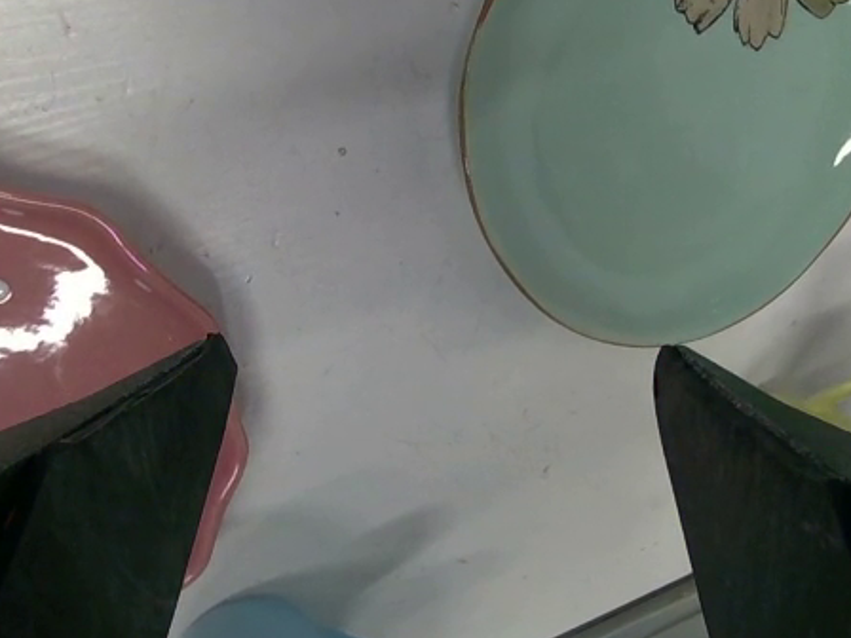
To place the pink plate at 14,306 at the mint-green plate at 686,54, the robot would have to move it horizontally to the right in the image.
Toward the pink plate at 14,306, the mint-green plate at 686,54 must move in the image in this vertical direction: down.
